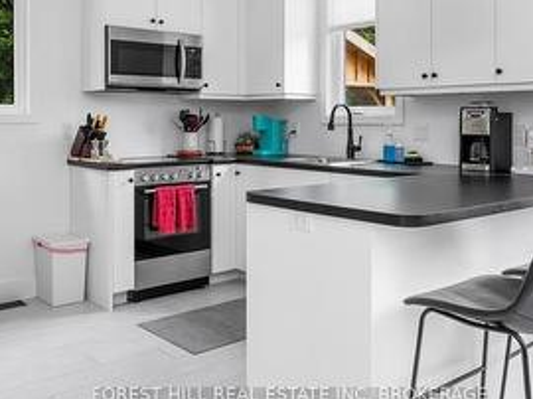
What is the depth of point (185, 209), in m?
4.203
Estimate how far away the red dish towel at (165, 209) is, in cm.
408.6
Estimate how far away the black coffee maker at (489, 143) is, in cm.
338.5
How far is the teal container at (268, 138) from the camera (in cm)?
499.6
